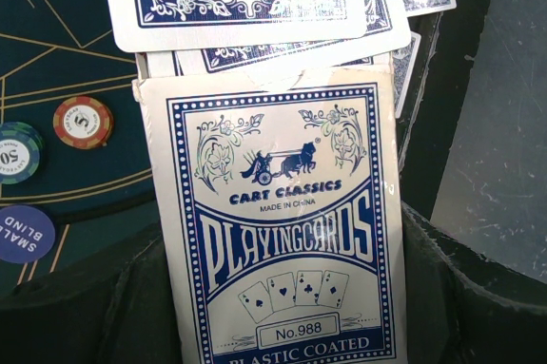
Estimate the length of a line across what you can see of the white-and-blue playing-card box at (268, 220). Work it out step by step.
Physical span ≈ 6.2 cm
Edge pixels: (162, 227), (400, 213)
Span in the image = √((400 - 162)² + (227 - 213)²) = 238 px
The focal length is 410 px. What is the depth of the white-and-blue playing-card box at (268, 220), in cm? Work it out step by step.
Depth = focal length × physical span / span in the image = 410 × 6.2 / 238 = 10.7 cm
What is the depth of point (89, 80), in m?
0.328
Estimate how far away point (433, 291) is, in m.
0.089
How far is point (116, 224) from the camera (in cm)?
33.2
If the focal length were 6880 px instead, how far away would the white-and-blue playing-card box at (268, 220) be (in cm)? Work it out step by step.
Depth = focal length × physical span / span in the image = 6880 × 6.2 / 238 = 179.2 cm
